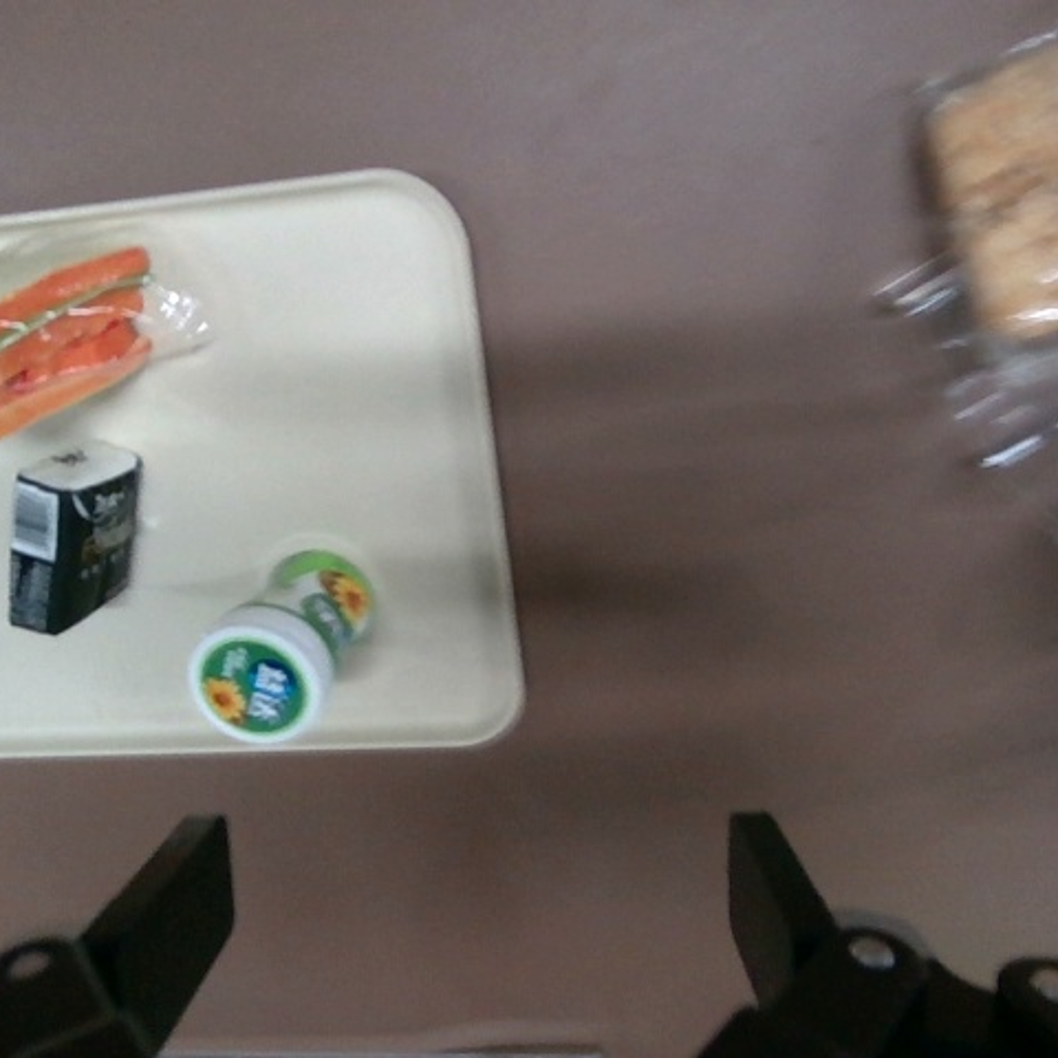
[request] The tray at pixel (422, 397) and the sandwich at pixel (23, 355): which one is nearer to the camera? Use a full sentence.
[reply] Of the tray at pixel (422, 397) and the sandwich at pixel (23, 355), the shallower in depth is the sandwich.
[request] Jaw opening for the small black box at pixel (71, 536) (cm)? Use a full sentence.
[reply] The width of the small black box at pixel (71, 536) is 5.5 cm.
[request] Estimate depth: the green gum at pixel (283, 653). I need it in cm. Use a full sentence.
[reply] The green gum at pixel (283, 653) appears at a camera distance of 32.8 cm.
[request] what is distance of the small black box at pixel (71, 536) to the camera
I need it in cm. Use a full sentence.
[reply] The small black box at pixel (71, 536) lies at roughly 35.4 cm from the camera.
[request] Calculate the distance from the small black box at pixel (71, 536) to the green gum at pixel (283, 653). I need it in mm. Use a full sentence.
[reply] The actual distance between the small black box at pixel (71, 536) and the green gum at pixel (283, 653) is close to 110 mm.
